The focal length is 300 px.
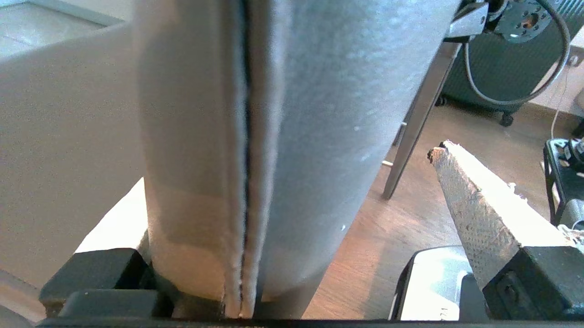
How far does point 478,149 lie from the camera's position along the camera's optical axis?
1525 millimetres

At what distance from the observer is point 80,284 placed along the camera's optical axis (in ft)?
0.223

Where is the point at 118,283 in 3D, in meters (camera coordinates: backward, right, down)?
(-0.069, -0.041, 0.027)

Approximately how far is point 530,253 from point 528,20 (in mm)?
423

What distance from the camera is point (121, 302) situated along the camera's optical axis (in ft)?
0.207

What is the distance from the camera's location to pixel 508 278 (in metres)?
0.077

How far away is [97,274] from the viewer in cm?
7.0

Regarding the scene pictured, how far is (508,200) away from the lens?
3.48 inches

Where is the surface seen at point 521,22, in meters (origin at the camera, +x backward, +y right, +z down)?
(-0.363, 0.284, -0.180)

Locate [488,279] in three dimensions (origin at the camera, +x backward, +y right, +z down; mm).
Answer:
(-85, 57, 33)

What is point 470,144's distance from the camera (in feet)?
5.022

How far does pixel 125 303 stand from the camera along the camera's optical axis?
0.207 ft

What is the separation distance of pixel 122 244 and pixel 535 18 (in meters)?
0.489

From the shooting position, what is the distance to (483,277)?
8.7 centimetres
